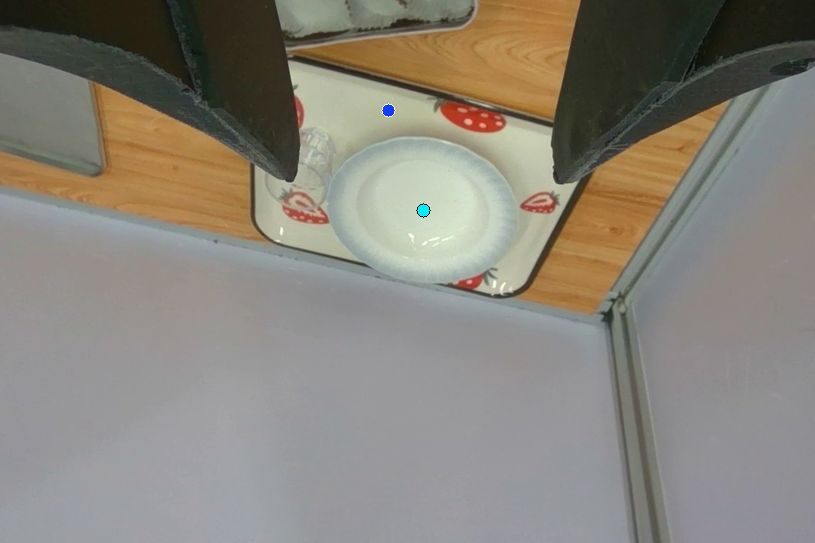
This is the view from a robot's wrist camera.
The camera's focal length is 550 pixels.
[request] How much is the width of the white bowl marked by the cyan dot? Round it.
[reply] 21 cm
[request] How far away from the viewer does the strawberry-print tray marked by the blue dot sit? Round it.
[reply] 56 cm
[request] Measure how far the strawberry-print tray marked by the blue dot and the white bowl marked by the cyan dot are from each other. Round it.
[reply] 12 cm
